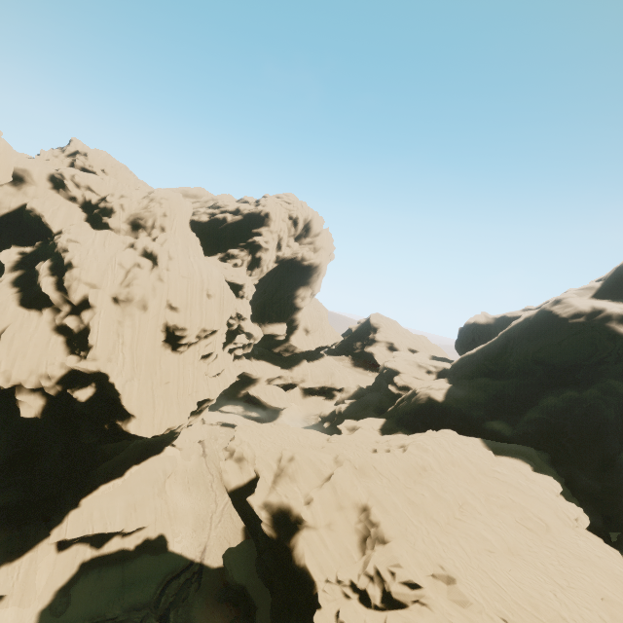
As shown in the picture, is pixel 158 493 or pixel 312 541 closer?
pixel 312 541

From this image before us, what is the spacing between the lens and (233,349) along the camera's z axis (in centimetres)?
6284

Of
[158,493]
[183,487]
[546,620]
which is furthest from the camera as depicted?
[183,487]

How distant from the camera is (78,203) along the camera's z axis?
4816 cm

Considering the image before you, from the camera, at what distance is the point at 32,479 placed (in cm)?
3075

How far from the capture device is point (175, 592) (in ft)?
114

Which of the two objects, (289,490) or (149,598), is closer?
(289,490)

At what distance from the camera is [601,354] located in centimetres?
3647

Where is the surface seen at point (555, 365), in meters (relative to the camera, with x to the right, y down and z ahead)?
(31.02, 6.87, 39.62)

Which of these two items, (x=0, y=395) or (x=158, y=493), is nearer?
(x=0, y=395)

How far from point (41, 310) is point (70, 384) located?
1062 cm

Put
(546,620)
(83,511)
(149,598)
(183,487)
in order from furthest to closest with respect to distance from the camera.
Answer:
(183,487) → (83,511) → (149,598) → (546,620)

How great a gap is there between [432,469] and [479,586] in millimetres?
9601

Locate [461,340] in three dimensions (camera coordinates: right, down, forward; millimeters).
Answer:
(36996, 7064, 76625)

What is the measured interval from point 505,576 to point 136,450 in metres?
45.6

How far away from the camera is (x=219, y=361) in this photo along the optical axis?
5247 cm

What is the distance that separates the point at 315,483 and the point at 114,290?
32.0 m

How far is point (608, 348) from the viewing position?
118ft

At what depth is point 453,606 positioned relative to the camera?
17859 mm

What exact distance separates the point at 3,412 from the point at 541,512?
163ft

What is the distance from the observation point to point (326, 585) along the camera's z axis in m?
19.3

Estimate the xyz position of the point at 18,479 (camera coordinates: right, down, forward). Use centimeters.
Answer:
(-2867, 1646, 3053)

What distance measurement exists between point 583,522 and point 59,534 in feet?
168
